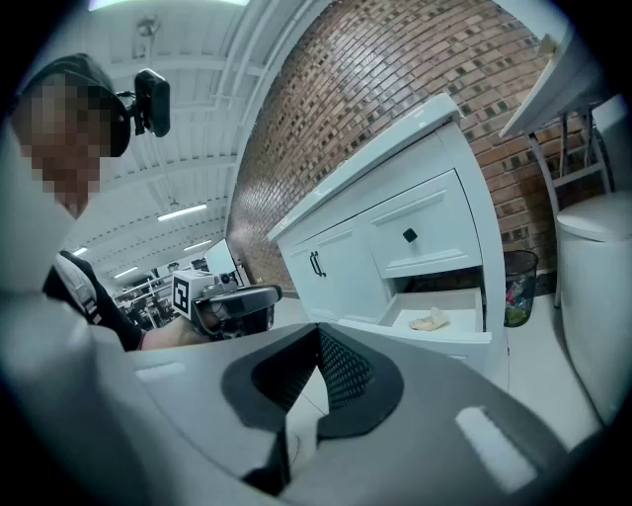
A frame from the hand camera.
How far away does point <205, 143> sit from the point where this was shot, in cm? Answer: 176.4 centimetres
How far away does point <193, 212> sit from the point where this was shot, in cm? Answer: 312.6 centimetres
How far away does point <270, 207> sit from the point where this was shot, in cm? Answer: 183.7 centimetres
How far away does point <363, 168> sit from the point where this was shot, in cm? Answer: 35.4 centimetres
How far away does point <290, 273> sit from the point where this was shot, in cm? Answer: 93.0 centimetres
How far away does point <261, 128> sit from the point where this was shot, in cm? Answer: 147.1 centimetres
